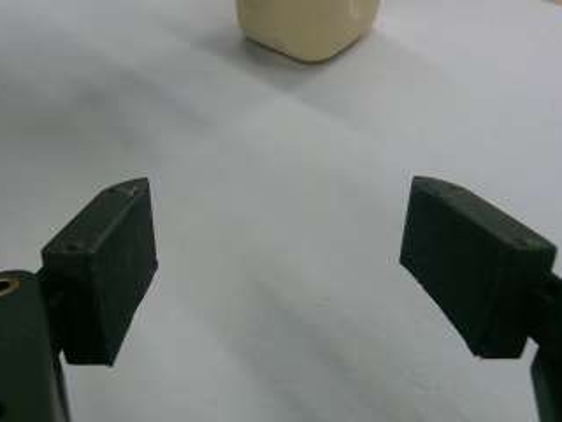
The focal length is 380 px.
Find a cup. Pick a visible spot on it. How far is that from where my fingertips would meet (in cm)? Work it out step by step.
Where the fingertips would meet: at (282, 240), depth ≈ 11.2 cm
Cup: at (308, 27), depth ≈ 23.3 cm
Ahead = object depth − fingertip depth = 23.3 − 11.2 = 12.1 cm
Right of the fingertips ≈ 2.6 cm
Down from the fingertips ≈ -12.2 cm
Distance = √(ahead² + right² + down²) = √(12.1² + 2.6² + (-12.2)²) = 17.4 cm
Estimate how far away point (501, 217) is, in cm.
8.1
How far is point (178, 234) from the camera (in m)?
0.184
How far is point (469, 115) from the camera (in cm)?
22.5
